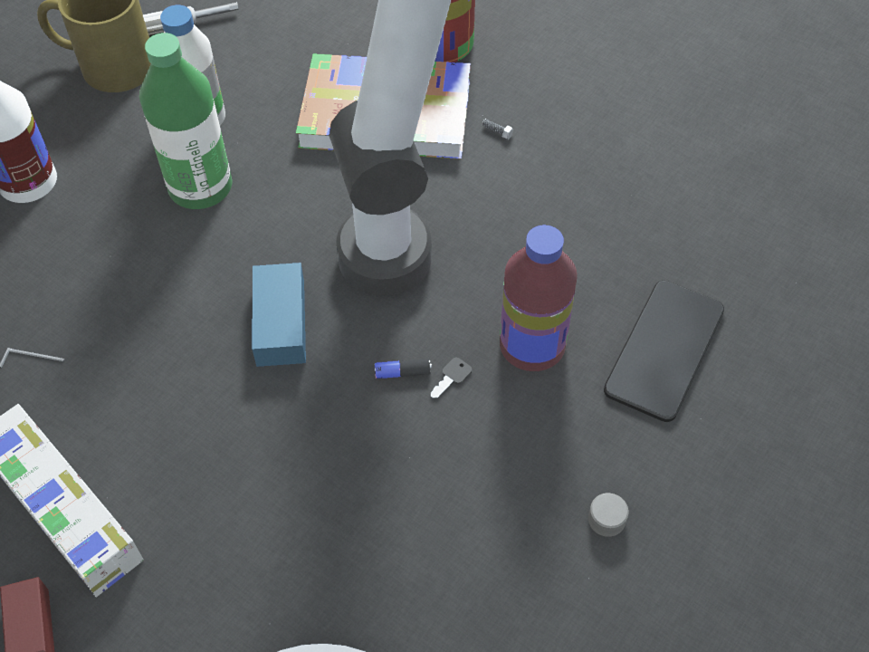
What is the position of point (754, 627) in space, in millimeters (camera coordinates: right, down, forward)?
(255, 240, 914)

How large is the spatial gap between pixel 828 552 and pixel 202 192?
667 mm

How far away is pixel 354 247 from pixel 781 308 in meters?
0.407

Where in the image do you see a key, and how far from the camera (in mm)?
(452, 376), 1040 mm

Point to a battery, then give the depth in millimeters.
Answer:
(403, 369), 1034 millimeters

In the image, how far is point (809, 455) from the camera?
0.998 m

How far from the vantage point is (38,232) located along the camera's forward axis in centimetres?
113.9

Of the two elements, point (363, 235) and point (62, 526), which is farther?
point (363, 235)

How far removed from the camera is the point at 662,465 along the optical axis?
994 mm

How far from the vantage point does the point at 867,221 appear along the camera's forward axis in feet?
3.740

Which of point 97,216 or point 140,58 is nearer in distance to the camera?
point 97,216

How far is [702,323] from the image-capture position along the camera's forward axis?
3.492ft

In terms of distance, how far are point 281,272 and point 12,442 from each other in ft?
0.918

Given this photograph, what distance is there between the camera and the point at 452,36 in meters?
1.226

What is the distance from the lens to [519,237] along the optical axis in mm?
1132

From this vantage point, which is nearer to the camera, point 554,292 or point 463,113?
point 554,292

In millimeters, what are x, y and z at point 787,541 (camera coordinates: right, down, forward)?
(294, 179, 954)

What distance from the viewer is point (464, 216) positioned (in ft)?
3.761

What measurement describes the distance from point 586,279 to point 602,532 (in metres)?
0.264
